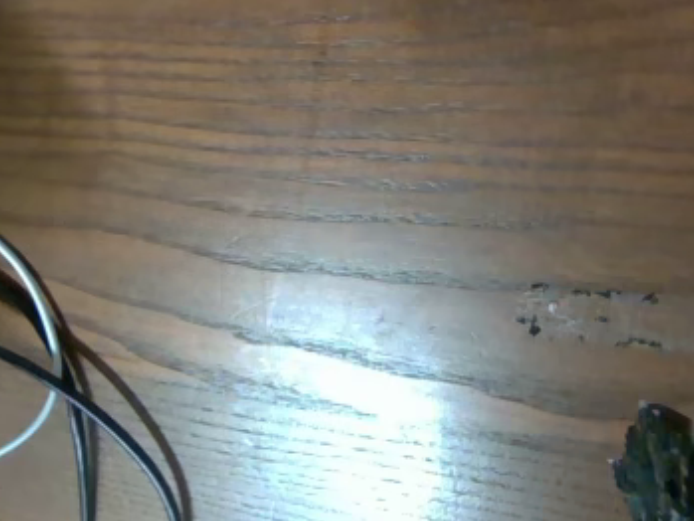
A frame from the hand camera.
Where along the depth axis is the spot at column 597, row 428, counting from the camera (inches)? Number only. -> 7.5
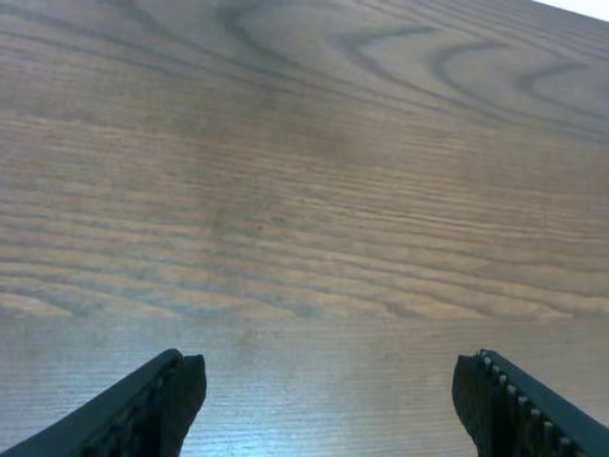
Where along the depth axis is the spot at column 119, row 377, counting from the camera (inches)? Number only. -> 11.8
